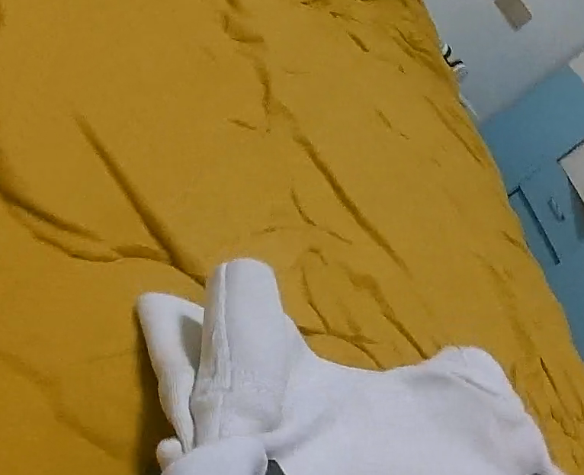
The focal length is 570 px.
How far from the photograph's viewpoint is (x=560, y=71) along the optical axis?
201.2cm

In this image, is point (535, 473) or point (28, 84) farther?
point (535, 473)

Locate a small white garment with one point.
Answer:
(337, 405)

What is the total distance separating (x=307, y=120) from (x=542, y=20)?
1885 mm

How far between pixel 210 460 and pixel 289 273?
182mm

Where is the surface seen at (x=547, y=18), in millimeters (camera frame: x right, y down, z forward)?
(988, -867, 1904)

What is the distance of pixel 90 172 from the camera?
0.776 feet

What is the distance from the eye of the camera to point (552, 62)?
2038 millimetres

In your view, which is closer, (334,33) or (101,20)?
(101,20)

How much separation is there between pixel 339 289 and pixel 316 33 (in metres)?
0.474

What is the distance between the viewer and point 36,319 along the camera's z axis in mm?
166

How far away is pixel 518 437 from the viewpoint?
11.12 inches

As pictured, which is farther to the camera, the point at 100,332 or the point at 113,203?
the point at 113,203

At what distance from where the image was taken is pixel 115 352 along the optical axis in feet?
0.595

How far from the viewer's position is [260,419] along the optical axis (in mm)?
157

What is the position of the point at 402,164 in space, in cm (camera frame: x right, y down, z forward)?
(11.6, -7.8, 58.0)

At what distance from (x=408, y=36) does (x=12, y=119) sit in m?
1.189

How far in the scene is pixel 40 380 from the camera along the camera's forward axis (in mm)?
155
